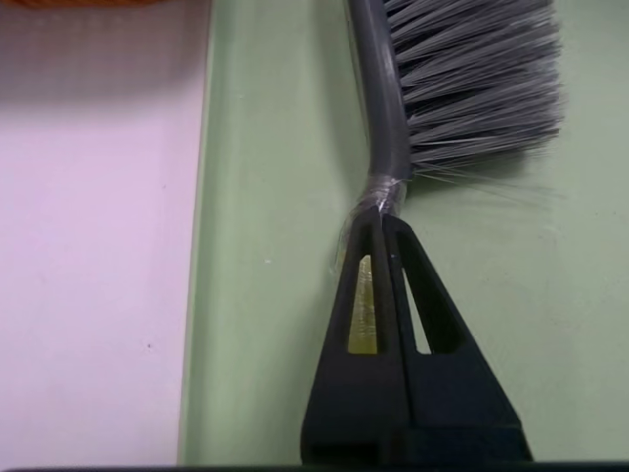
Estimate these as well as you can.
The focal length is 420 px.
1. Work out which of the spot at (23, 354) and the spot at (390, 43) is closer to the camera.
the spot at (390, 43)
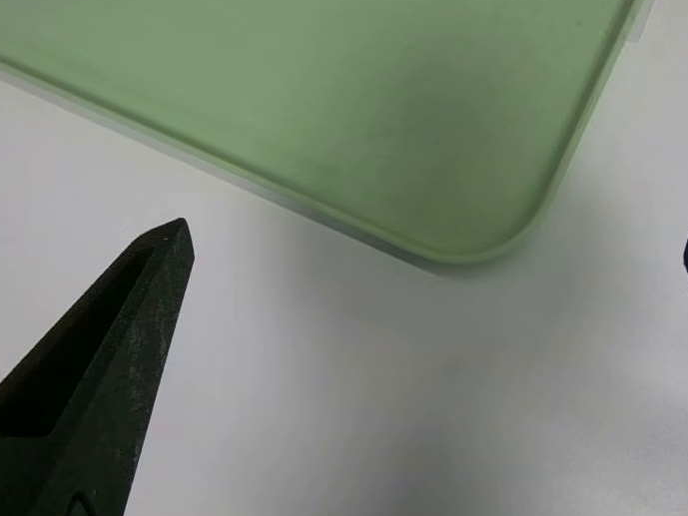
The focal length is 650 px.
2. Work out which of the spot at (607, 116) and the spot at (74, 160) is closer to the camera.
the spot at (607, 116)
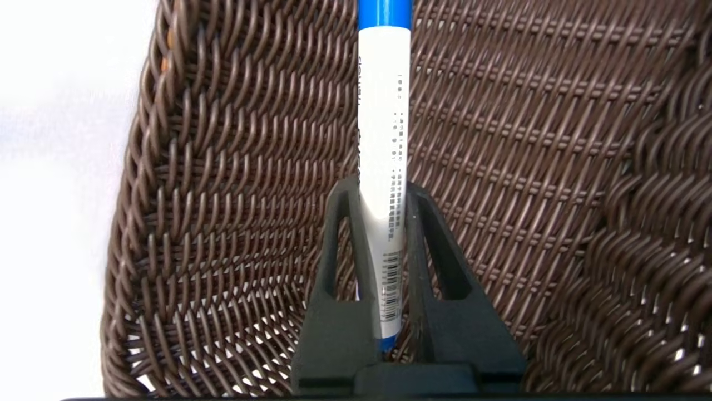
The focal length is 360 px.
3. Work out which of the spot at (537, 21) and the spot at (297, 208) is closer to the camera.
the spot at (537, 21)
